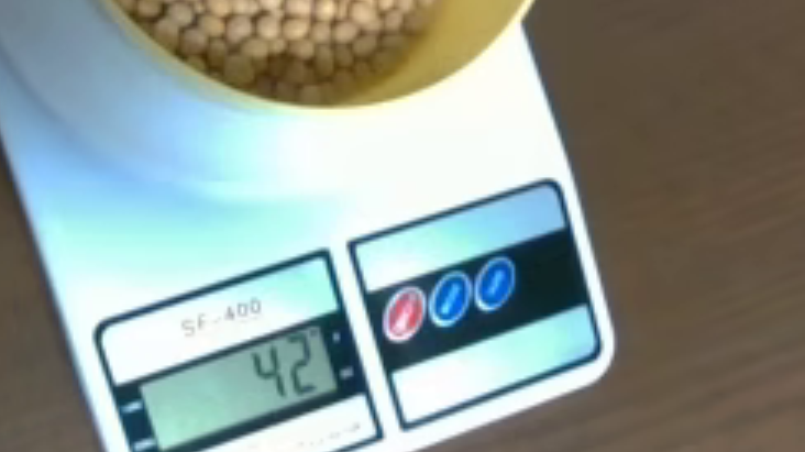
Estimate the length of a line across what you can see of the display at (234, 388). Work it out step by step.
True size ≈ 5.0 cm
Opposite edges: (154, 417), (329, 356)
Size in the image = √((329 − 154)² + (417 − 356)²) = 185 px
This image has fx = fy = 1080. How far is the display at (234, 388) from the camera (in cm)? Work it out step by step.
Depth = focal length × true size / size in the image = 1080 × 5.0 / 185 = 29.2 cm
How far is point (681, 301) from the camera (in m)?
0.34
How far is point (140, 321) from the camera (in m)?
0.28
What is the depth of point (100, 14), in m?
0.22
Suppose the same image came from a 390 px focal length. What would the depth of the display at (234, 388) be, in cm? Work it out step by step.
Depth = focal length × true size / size in the image = 390 × 5.0 / 185 = 10.5 cm
